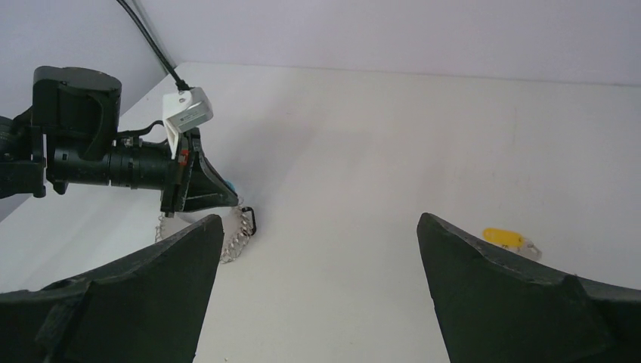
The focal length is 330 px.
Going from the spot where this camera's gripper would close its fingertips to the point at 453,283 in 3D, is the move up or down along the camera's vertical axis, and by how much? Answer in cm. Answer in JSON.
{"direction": "down", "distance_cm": 1.7}

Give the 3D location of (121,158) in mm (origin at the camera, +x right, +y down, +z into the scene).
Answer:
(-215, -25, 343)

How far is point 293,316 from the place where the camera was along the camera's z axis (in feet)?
1.349

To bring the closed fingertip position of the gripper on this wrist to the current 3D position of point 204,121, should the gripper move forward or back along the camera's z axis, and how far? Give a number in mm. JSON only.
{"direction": "forward", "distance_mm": 194}

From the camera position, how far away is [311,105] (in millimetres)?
688

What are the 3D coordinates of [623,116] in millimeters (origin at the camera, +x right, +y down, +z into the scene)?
(486, -105, 521)

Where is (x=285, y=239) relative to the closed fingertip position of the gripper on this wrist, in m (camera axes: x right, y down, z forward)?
(-0.055, 0.069, 0.337)

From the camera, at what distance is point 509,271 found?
82 millimetres

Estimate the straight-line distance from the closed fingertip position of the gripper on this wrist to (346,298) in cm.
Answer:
29.7

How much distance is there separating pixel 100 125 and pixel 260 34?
53.9cm

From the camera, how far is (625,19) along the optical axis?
0.495 metres

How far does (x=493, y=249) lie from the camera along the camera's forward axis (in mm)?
99

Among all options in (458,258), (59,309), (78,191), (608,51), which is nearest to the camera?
(59,309)

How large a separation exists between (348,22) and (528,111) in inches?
14.99

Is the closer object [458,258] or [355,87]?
[458,258]

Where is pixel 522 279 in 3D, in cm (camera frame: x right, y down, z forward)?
(4.7, 2.3, 7.5)

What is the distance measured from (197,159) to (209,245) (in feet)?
0.907

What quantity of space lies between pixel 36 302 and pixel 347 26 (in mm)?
709

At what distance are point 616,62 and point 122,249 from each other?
877 mm

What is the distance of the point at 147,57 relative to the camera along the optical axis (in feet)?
3.007

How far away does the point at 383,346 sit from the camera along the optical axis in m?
0.371

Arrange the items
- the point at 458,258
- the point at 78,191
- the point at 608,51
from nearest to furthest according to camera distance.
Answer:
the point at 458,258
the point at 608,51
the point at 78,191

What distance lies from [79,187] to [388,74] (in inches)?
26.92

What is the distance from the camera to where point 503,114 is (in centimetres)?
57.1

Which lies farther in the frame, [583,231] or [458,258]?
[583,231]

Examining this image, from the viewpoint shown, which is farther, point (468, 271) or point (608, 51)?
point (608, 51)

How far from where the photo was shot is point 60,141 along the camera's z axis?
1.025 feet
